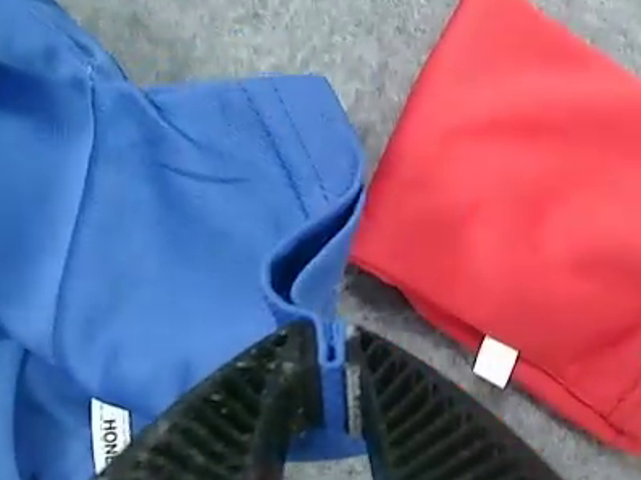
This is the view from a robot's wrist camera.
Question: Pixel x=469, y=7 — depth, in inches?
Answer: 11

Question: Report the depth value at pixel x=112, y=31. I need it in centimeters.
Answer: 27

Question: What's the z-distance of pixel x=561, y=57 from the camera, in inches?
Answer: 11

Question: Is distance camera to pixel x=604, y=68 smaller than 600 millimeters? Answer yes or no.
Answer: Yes

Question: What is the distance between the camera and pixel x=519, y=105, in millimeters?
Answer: 277

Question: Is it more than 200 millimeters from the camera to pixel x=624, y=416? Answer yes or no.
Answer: Yes

